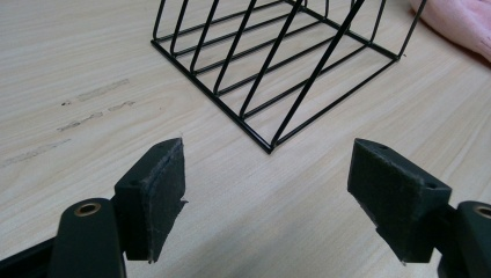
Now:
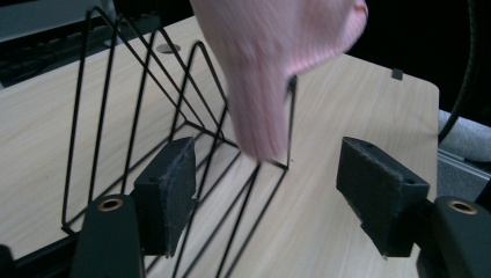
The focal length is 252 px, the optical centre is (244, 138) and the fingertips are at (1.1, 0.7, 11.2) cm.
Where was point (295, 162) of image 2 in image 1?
[408, 59]
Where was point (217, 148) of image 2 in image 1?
[315, 24]
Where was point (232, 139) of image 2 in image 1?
[338, 23]
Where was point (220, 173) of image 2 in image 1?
[312, 44]
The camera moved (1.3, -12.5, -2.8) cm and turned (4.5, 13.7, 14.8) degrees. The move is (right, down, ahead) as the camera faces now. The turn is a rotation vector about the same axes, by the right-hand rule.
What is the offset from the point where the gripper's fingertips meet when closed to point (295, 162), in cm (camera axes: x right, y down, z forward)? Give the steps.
Match in image 1: (408, 59)
Lens distortion: small
Corrected for the turn = (408, 59) rotated by (-4.5, -13.7, -14.8) degrees = (311, 60)
Parallax in y = 60 - 162 = -102 px
Pixels from centre = 60 - 138 = -78 px
Depth = (focal length · move down - pixels from centre · move ahead) / parallax = (252 · (-12.5) - (-78) · (-2.8)) / (-102) = (-3150 - 218.4) / (-102) = -3368.4 / (-102) = 33.0 cm
Right of the camera = (x - centre x) · depth / focal length = (295 - 244) · 33.0 / 252 = 6.7 cm
Down from the camera = (y - centre y) · depth / focal length = (162 - 138) · 33.0 / 252 = 3.1 cm
From the fingertips = (right, down, depth) - fingertips = (6.7, 3.1, 33.0) - (1.1, 0.7, 11.2) = (5.6, 2.4, 21.8) cm
Is that point where the fingertips would close? no
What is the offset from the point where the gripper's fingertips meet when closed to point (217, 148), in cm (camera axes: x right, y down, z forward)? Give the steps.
Match in image 1: (315, 24)
Lens distortion: small
Corrected for the turn = (315, 24) rotated by (-4.5, -13.7, -14.8) degrees = (225, 43)
Parallax in y = 43 - 148 = -105 px
Pixels from centre = 43 - 138 = -95 px
Depth = (focal length · move down - pixels from centre · move ahead) / parallax = (252 · (-12.5) - (-95) · (-2.8)) / (-105) = (-3150 - 266) / (-105) = -3416 / (-105) = 32.5 cm
Right of the camera = (x - centre x) · depth / focal length = (217 - 244) · 32.5 / 252 = -3.5 cm
Down from the camera = (y - centre y) · depth / focal length = (148 - 138) · 32.5 / 252 = 1.3 cm
From the fingertips = (right, down, depth) - fingertips = (-3.5, 1.3, 32.5) - (1.1, 0.7, 11.2) = (-4.6, 0.6, 21.3) cm
Is that point where the fingertips would close? no
